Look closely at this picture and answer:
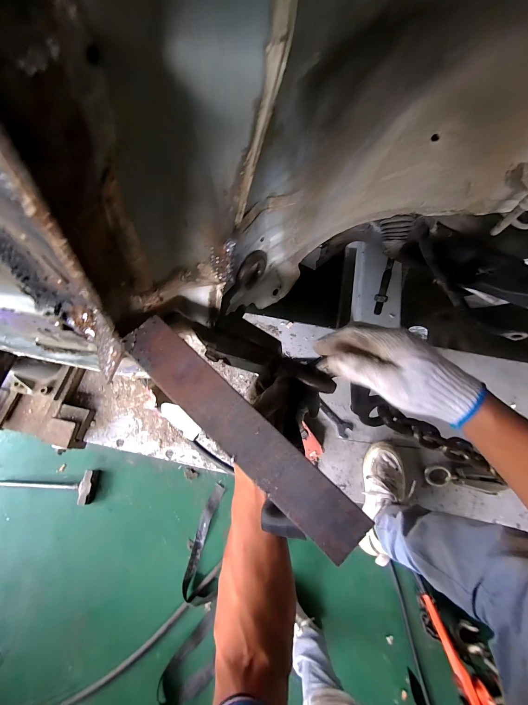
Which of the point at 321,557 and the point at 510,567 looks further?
the point at 321,557

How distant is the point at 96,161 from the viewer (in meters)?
0.118

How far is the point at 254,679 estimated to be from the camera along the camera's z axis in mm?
275

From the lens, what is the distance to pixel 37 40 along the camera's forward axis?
0.077 metres

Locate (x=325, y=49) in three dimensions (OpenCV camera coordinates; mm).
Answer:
(48, -234, 207)

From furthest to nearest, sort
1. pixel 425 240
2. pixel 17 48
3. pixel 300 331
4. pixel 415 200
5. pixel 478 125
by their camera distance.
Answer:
pixel 300 331
pixel 425 240
pixel 415 200
pixel 478 125
pixel 17 48

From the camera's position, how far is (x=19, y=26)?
7.1 cm

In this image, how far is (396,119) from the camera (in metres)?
0.299

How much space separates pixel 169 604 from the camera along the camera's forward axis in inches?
41.81

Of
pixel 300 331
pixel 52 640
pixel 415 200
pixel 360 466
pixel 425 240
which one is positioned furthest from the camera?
pixel 52 640

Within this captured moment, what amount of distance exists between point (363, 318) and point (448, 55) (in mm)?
710

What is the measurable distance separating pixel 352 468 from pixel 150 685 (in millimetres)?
1146

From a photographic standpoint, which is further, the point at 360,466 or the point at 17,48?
the point at 360,466

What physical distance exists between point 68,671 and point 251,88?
1.801 m

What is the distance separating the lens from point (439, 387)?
24.2 cm

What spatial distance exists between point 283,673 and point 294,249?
563 millimetres

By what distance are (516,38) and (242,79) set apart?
293 mm

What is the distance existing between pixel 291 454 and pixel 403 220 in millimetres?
490

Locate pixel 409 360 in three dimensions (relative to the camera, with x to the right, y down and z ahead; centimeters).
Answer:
(13.5, 0.8, 24.8)

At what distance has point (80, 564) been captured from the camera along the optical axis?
117.8 centimetres

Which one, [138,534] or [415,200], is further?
[138,534]

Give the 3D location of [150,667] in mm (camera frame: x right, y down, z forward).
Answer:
(-429, 1186, 1007)

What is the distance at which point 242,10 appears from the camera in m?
0.113
